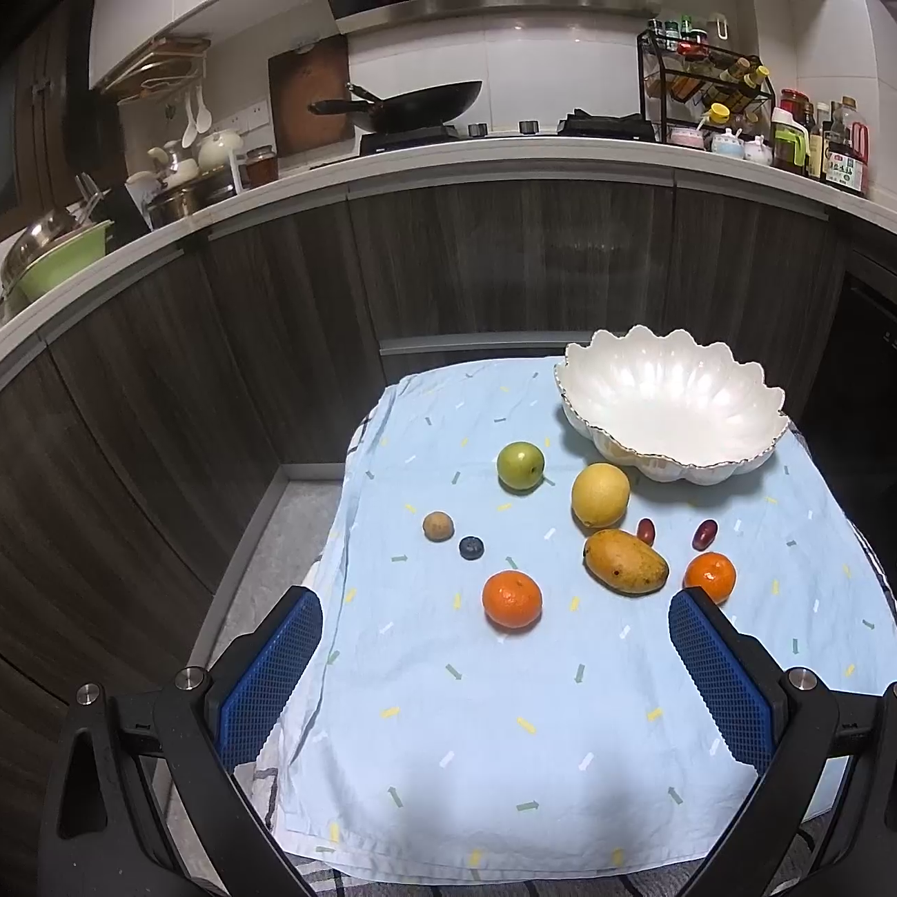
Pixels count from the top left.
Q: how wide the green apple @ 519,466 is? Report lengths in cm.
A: 4.8 cm
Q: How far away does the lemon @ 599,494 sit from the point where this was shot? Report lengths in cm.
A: 37.2 cm
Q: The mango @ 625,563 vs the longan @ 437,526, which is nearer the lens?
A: the mango
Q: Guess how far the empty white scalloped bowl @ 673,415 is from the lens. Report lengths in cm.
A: 51.0 cm
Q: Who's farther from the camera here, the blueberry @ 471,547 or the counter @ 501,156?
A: the counter
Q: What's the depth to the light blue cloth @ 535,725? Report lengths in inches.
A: 10.3 in
